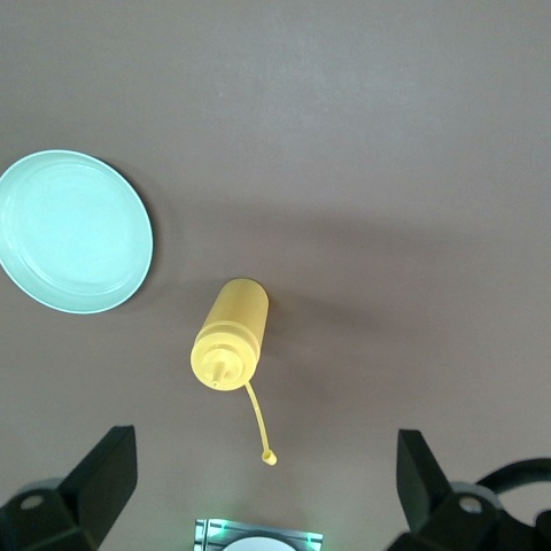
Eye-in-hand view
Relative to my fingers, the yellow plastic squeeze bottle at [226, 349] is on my left.
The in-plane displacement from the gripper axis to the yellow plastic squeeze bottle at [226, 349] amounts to 5.3 centimeters left and 3.3 centimeters down.
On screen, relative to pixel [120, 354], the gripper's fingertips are lower.
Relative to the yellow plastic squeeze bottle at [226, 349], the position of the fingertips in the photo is lower.
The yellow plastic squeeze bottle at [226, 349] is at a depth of 40.3 centimeters.
